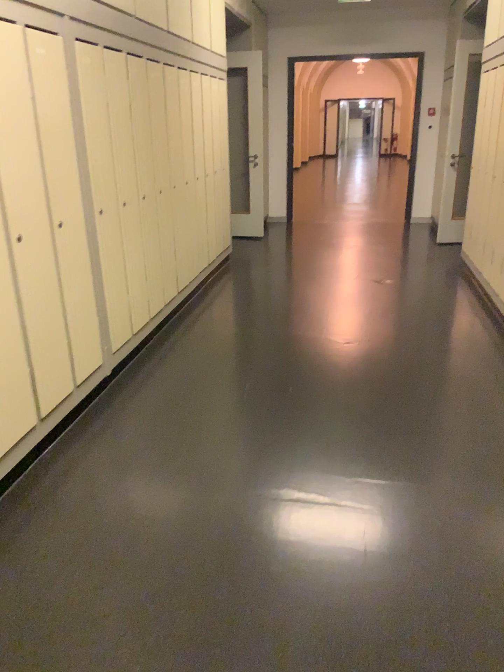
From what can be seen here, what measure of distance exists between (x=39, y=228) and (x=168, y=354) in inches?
55.0

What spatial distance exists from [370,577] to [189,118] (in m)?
3.63

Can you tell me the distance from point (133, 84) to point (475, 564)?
300 cm

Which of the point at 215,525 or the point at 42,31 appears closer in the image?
the point at 215,525

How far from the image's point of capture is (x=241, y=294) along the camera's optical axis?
4809mm

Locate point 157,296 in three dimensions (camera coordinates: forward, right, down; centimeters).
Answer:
(386, -64, -22)

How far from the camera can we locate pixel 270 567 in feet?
6.08

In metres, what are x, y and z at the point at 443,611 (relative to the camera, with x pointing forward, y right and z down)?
(1.67, 0.57, 0.84)

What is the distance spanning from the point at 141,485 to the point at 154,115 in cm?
242

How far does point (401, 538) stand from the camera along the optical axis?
198 centimetres

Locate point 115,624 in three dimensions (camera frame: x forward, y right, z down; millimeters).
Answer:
(1650, -398, 871)

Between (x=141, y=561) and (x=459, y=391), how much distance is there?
194cm

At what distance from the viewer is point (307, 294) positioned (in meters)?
4.74

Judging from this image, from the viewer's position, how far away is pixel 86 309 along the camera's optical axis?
282cm

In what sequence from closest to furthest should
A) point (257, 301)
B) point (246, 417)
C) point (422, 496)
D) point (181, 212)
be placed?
point (422, 496) < point (246, 417) < point (181, 212) < point (257, 301)

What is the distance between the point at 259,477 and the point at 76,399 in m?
1.02

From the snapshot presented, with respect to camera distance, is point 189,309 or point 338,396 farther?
point 189,309

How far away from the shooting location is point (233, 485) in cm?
229

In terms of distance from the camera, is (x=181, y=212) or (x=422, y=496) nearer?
(x=422, y=496)

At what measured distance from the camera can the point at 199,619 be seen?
1666 millimetres

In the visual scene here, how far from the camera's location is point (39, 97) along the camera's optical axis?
2.31 metres

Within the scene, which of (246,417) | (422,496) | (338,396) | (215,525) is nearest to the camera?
(215,525)

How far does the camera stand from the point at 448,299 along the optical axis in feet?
15.0
